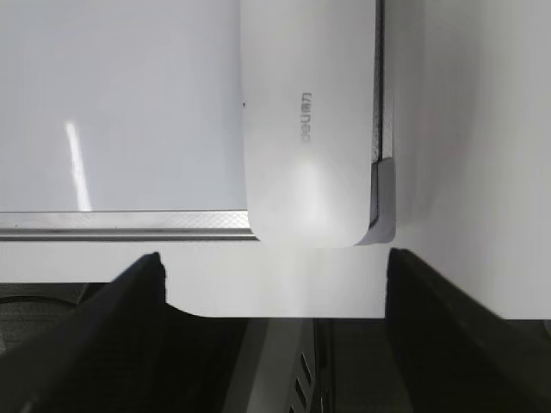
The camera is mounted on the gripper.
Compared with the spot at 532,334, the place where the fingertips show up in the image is higher.
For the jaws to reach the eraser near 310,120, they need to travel 2 cm right, 2 cm up and 12 cm forward.
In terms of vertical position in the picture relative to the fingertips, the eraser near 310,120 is further up.
